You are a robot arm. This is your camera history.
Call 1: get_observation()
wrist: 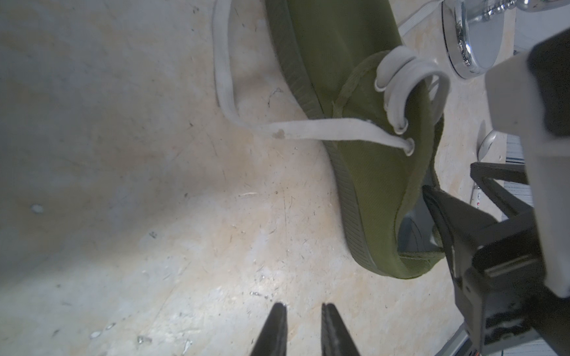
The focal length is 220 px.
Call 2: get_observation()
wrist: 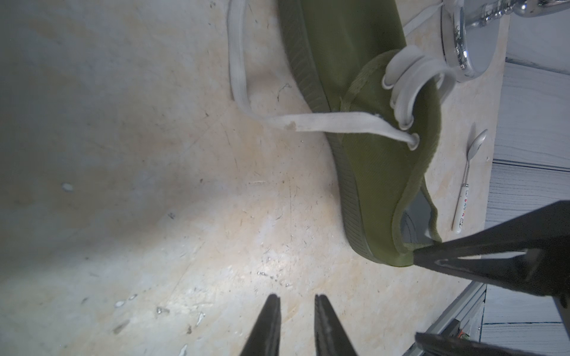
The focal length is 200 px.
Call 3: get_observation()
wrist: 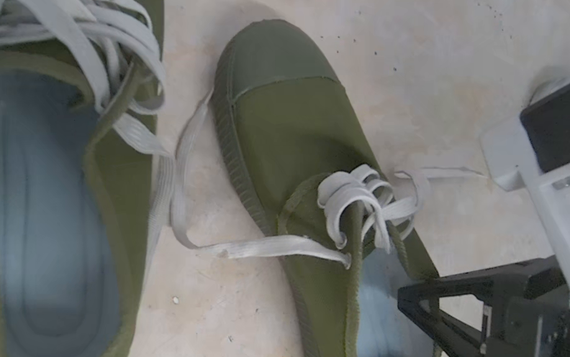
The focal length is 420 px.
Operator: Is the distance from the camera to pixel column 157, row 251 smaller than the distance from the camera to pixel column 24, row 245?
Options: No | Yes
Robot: No
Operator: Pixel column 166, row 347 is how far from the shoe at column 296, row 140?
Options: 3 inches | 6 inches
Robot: 6 inches
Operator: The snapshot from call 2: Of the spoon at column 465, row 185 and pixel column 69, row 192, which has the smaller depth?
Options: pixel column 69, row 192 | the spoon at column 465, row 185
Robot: pixel column 69, row 192
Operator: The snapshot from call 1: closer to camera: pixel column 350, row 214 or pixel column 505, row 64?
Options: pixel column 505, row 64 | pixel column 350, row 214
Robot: pixel column 505, row 64
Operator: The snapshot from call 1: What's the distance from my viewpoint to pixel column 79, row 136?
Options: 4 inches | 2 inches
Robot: 4 inches
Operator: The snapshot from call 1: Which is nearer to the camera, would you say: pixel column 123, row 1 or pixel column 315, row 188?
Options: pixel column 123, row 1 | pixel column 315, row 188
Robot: pixel column 123, row 1
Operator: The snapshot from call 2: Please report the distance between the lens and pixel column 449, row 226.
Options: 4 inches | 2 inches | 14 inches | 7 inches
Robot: 14 inches
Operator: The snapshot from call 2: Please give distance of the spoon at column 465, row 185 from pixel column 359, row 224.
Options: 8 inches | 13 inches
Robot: 13 inches
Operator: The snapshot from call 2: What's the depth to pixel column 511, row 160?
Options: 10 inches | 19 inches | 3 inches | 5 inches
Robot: 19 inches
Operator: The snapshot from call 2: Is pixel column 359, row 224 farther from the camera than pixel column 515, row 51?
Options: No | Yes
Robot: No
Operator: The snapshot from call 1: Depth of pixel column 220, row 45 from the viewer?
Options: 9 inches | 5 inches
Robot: 5 inches
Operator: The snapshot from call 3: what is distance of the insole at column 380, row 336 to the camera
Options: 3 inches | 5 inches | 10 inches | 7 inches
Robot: 10 inches
